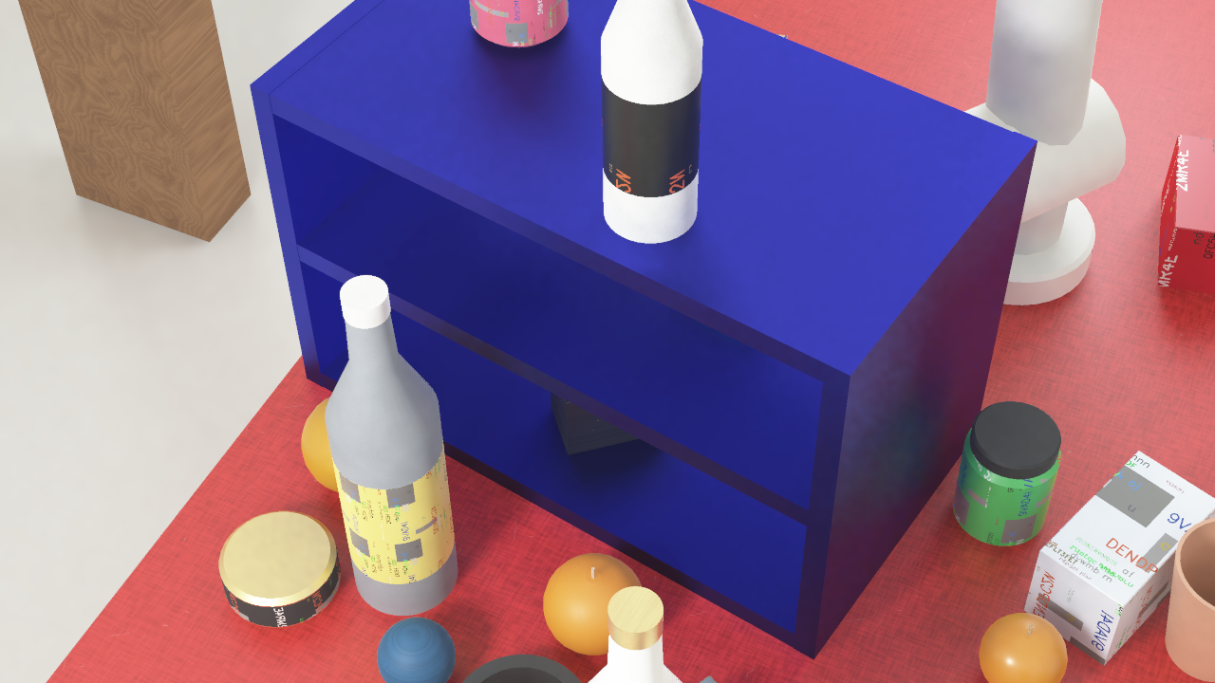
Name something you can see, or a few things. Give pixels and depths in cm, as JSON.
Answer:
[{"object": "box", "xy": [1116, 557], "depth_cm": 132.0}, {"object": "jar", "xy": [1007, 473], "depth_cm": 135.5}]

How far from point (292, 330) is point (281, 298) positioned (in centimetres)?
6.1

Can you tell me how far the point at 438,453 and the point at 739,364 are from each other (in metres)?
0.219

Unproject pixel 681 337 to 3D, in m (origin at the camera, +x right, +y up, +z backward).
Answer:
(0.052, 0.003, -1.344)

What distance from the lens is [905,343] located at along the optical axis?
119.9 centimetres

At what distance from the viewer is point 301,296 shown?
4.778ft

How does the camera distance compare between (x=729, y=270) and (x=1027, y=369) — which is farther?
(x=1027, y=369)

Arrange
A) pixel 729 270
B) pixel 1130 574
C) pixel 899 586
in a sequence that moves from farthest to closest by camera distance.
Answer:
pixel 899 586 → pixel 1130 574 → pixel 729 270

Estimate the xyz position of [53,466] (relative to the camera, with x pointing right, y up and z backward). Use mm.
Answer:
(-674, -152, -2319)

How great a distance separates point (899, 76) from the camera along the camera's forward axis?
178.1 cm

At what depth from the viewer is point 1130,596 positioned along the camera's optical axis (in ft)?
4.259

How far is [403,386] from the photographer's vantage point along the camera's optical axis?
4.052ft

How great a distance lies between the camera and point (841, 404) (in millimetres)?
1149

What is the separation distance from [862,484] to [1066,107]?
0.391m

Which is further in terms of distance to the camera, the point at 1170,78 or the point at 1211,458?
the point at 1170,78

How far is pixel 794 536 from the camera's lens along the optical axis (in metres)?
1.406

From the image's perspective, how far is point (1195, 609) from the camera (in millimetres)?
1280

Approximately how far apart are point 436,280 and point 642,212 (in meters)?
0.251
